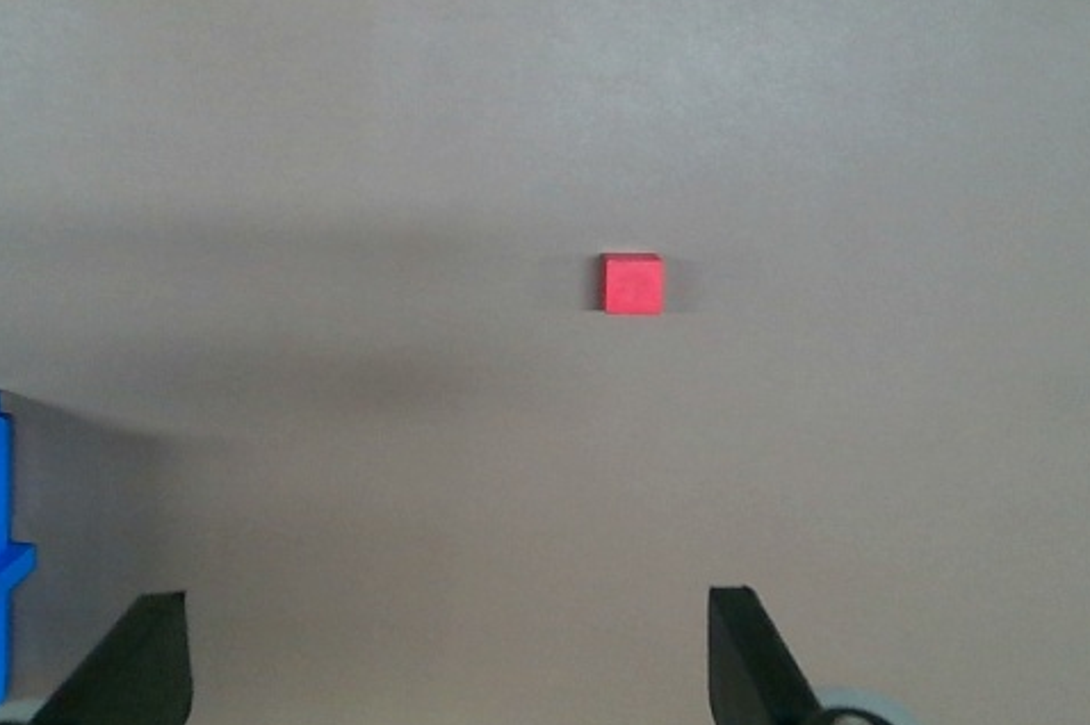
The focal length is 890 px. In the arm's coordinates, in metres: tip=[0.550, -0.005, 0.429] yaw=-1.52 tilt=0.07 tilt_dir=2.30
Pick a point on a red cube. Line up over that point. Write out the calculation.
Red cube: at (632, 286)
Spot straight below the gripper: (518, 272)
Error right in the image ≈ 0.073 m
Error up in the image ≈ -0.005 m
Image right, in the arm's axes = (cos(yaw), sin(yaw)) = (cos(-1.52), sin(-1.52)) = (0.051, -0.999)
Image up, in the arm's axes = (-sin(yaw), cos(yaw)) = (0.999, 0.051)
Move = error right × image right + error up × image up = 0.073 × (0.051, -0.999) + (-0.005) × (0.999, 0.051) = (-0.001, -0.073) m
New position = tip + move = (0.550, -0.005) + (-0.001, -0.073) = (0.549, -0.078) m
Length of the move = √((-0.001)² + (-0.073)²) = 0.073 m
Lined up before moving (within 0.02 m)? 0.073 ≥ 0.02, so no
